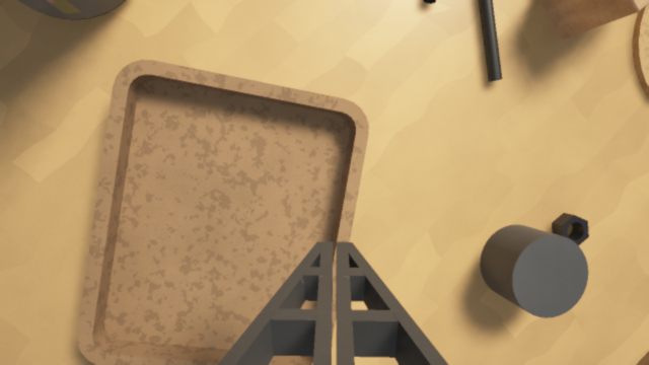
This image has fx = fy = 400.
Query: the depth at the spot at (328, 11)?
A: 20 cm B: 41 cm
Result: A
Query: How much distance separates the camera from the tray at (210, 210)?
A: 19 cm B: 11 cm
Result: A
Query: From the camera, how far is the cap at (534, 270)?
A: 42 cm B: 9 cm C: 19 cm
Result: C
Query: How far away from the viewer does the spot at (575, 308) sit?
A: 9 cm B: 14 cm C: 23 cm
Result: C
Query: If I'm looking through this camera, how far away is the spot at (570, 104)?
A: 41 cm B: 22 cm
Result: B
